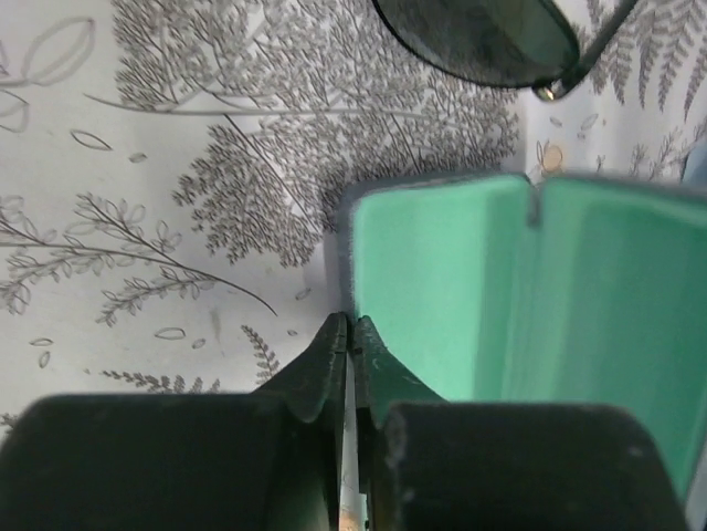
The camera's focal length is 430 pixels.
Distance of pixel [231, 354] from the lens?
About 5.7 inches.

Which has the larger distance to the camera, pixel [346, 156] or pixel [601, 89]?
Pixel [601, 89], it's more distant.

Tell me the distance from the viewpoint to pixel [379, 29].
5.1 inches from the camera.

